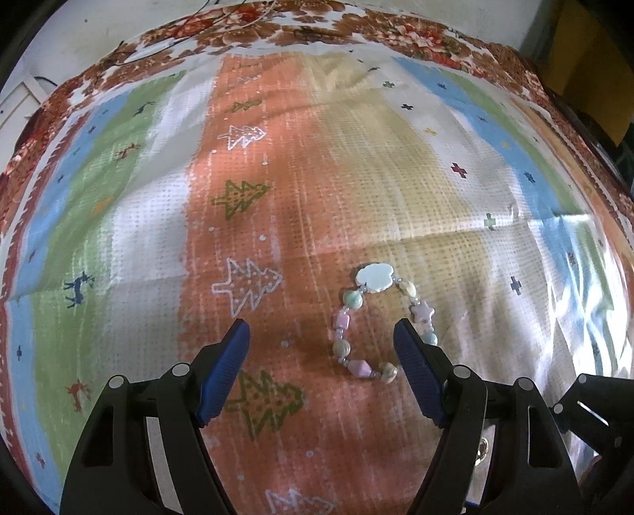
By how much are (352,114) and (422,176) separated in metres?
0.102

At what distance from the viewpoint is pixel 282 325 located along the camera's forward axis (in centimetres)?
12.8

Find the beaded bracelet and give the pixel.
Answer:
[380,324]

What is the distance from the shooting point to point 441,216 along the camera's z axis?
164mm

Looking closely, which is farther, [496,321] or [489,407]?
[496,321]

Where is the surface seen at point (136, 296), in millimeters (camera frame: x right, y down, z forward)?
(-118, 22, 122)

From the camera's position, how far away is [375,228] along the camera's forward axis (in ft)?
0.510

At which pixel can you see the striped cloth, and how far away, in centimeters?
(166, 221), 14.7 centimeters

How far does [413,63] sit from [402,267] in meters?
0.470

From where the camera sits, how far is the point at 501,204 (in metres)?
0.177

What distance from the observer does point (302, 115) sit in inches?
8.24

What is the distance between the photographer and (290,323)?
0.128m

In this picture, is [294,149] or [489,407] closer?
[489,407]

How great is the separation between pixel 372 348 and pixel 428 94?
1.124ft

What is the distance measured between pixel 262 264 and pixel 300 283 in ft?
0.083

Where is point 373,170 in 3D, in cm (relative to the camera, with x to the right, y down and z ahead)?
(4.0, -7.1, 17.8)

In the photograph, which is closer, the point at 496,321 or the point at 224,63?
the point at 496,321

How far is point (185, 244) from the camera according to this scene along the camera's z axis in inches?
5.58

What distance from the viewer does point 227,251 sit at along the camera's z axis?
0.143 m
